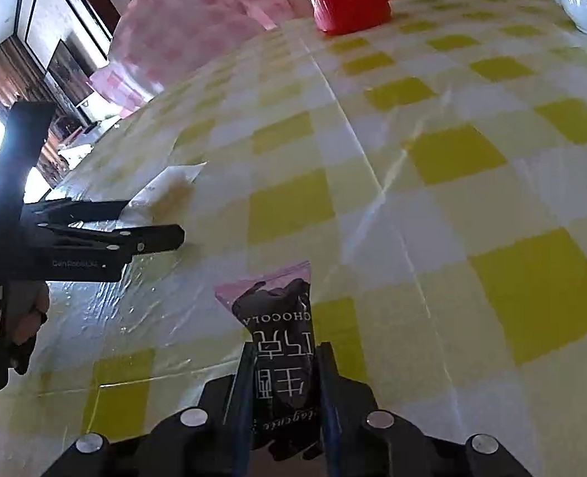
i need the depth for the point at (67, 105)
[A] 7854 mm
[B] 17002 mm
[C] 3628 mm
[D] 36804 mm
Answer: C
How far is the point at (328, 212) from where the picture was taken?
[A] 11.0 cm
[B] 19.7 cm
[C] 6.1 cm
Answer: B
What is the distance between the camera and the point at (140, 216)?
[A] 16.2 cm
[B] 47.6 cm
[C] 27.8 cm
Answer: C
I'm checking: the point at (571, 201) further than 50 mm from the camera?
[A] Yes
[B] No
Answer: A
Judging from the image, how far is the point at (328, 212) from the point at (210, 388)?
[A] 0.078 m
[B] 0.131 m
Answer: B
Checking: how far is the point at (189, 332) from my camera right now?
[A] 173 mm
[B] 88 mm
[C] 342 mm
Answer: A
